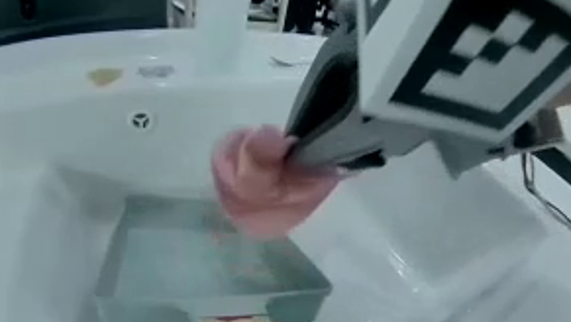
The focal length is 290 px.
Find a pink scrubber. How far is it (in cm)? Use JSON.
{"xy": [265, 193], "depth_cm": 19.8}
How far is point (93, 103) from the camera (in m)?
0.248
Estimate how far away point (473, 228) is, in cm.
26.7
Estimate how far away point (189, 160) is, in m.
0.329
